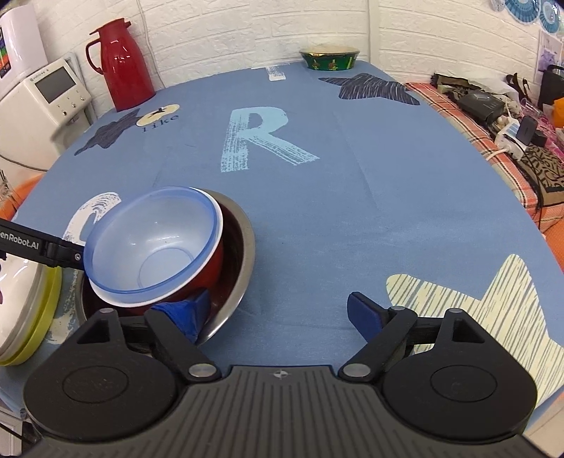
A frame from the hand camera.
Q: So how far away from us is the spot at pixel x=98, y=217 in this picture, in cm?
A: Around 27.8 centimetres
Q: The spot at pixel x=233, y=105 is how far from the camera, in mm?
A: Around 454 millimetres
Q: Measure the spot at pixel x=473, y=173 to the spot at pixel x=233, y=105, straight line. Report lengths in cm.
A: Around 41.6 centimetres
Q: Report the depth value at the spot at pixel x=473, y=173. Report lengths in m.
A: Around 0.252 metres
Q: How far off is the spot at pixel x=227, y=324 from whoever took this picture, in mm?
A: Around 174 millimetres
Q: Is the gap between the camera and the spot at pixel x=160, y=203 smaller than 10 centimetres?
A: No
